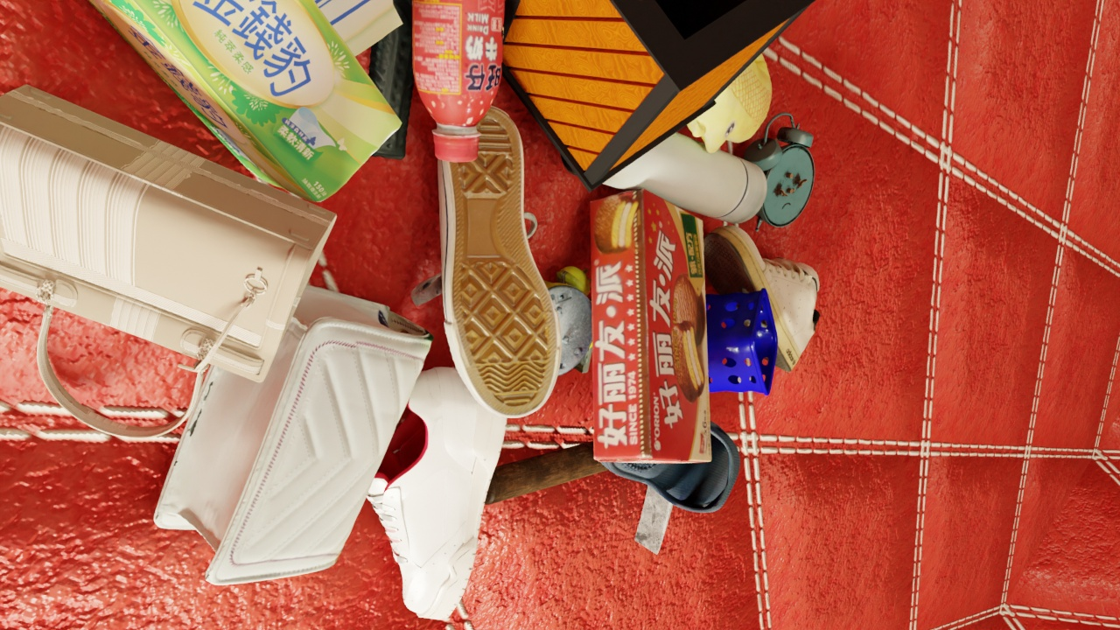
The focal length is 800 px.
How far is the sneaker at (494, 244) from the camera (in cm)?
63.7
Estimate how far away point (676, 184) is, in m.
0.715
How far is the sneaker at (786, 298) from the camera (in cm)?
89.6
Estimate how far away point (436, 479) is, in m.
0.636
